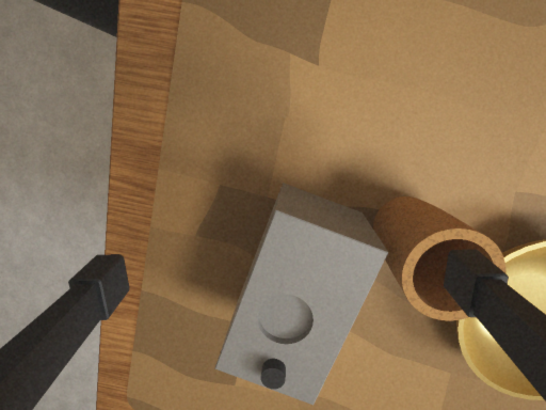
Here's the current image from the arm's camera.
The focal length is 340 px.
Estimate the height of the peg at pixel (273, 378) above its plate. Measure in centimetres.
0.7 centimetres
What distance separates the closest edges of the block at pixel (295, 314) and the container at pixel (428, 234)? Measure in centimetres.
0.7 centimetres
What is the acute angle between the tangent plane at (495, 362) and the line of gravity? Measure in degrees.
40 degrees
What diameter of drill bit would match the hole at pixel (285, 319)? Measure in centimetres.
2.8 centimetres
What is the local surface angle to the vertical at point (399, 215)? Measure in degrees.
2 degrees
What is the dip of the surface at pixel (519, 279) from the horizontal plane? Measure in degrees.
0 degrees
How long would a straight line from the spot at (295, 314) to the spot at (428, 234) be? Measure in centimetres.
7.5 centimetres
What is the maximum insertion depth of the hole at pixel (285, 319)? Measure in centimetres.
0.5 centimetres
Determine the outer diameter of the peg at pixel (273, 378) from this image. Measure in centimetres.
1.2 centimetres
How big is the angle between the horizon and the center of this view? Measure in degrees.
75 degrees
